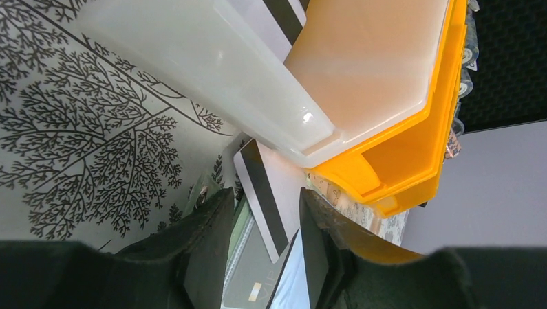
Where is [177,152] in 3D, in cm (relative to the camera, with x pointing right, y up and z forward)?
(-4.0, 0.1, 12.4)

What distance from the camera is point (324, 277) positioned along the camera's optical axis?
79 millimetres

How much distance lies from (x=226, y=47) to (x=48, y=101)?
53mm

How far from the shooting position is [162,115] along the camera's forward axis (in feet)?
0.376

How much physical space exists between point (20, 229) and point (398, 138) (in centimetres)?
24.6

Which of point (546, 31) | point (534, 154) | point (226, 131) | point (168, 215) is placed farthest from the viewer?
point (534, 154)

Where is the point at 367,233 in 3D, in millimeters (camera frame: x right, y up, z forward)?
(28, -24, 88)

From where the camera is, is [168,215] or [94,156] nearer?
[94,156]

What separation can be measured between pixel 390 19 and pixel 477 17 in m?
0.489

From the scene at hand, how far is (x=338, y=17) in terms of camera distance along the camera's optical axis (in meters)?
0.162

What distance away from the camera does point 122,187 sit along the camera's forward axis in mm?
106

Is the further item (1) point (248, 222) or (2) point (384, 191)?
(2) point (384, 191)

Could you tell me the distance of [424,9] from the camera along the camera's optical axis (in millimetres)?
142

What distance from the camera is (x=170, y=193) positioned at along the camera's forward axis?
124mm

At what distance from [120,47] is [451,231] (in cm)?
85.9

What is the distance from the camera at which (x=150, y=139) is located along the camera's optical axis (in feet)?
0.367

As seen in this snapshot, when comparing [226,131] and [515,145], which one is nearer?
[226,131]

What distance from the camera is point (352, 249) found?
70mm

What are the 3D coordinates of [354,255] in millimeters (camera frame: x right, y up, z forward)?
(17, -22, 63)

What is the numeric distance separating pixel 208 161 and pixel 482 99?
67.5cm

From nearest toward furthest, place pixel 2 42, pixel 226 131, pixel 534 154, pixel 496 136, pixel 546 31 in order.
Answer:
pixel 2 42
pixel 226 131
pixel 546 31
pixel 534 154
pixel 496 136

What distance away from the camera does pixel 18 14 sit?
0.074 meters
